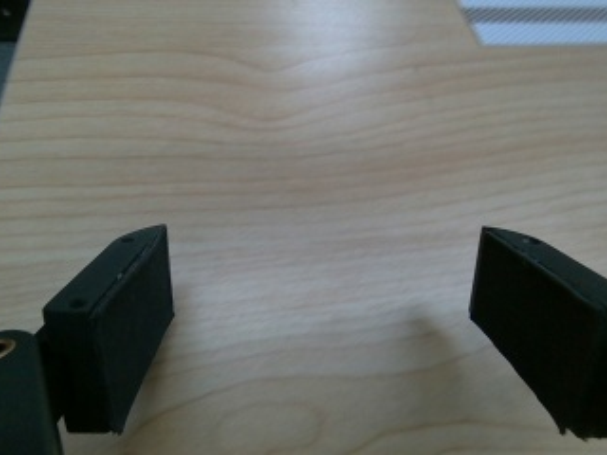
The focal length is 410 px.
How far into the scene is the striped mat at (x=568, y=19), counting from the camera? Around 0.189 m.
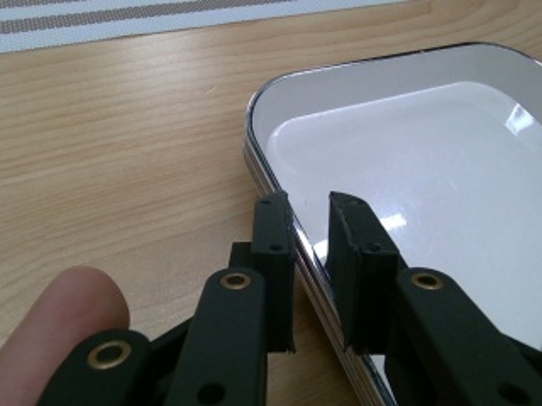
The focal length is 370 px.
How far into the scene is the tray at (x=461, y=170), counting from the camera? Around 0.167 m.
